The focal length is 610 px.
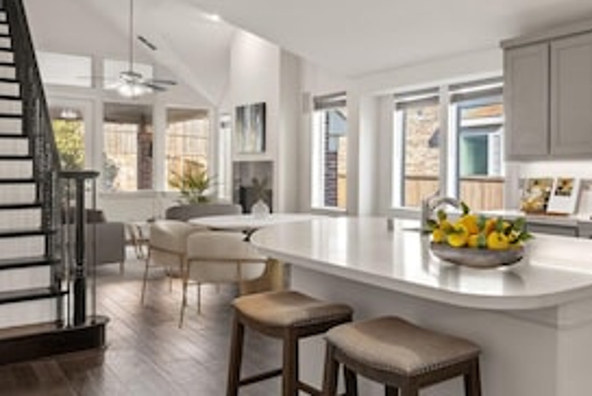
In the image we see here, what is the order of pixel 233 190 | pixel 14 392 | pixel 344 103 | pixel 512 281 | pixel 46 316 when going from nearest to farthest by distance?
pixel 512 281 → pixel 14 392 → pixel 46 316 → pixel 344 103 → pixel 233 190

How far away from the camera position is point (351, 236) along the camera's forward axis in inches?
115

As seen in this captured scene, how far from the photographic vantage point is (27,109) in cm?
585

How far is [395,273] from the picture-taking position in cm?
191

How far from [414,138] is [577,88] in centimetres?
260

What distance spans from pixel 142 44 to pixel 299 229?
7.73m

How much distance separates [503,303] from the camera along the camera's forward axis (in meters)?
1.51

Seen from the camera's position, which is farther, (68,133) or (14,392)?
(68,133)

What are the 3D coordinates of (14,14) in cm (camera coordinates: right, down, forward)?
(-268, -185, 677)

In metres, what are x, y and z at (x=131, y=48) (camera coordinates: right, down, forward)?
(-2.23, -2.17, 9.44)

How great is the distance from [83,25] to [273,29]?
4.22m

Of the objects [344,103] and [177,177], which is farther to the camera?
[177,177]

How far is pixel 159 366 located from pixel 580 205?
10.4 ft

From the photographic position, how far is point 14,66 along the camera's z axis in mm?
6492

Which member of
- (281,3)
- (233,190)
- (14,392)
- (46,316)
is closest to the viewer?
(14,392)

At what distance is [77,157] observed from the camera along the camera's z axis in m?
9.84

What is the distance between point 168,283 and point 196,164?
3943 mm

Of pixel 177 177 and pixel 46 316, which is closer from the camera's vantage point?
pixel 46 316

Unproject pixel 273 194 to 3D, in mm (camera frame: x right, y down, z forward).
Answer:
(-216, -60, 8380)

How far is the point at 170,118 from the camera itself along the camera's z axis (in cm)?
1053

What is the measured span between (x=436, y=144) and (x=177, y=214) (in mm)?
3163

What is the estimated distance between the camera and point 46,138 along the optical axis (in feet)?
16.2

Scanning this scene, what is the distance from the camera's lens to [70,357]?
170 inches
